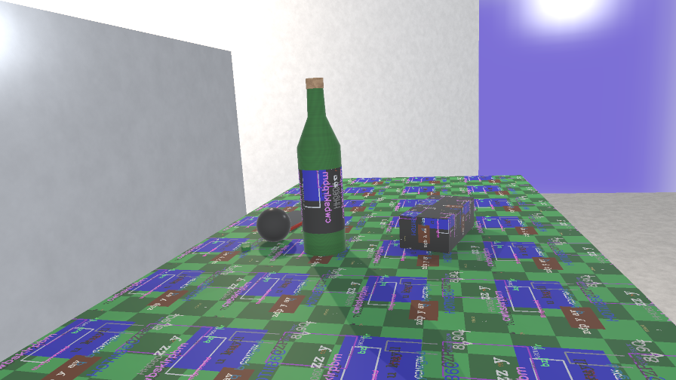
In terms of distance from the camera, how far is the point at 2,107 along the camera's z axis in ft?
2.498

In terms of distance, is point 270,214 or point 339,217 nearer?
point 339,217

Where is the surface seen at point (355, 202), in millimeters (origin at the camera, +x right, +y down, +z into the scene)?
(47, 33, 1188)

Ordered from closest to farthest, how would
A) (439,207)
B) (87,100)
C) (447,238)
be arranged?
(447,238)
(439,207)
(87,100)

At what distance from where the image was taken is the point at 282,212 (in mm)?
865

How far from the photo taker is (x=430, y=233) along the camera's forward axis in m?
0.768

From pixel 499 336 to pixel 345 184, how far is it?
99.8 centimetres

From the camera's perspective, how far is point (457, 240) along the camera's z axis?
80.4cm

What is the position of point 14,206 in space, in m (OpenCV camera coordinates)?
(-0.557, 0.028, 0.781)

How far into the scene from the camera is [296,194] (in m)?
1.344

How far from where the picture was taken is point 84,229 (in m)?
0.931

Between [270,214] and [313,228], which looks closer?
[313,228]

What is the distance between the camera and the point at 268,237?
854mm

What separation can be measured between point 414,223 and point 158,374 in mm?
468

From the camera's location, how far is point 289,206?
1.179m

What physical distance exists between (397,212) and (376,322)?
541mm

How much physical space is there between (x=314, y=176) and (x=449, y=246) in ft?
0.834

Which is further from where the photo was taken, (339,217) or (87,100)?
(87,100)

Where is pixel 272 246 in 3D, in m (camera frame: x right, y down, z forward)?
(-0.123, 0.106, 0.854)

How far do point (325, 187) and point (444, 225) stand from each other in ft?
0.680

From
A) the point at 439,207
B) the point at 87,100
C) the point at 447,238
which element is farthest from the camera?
the point at 87,100

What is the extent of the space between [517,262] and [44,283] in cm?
83.3

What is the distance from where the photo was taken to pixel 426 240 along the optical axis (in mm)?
774
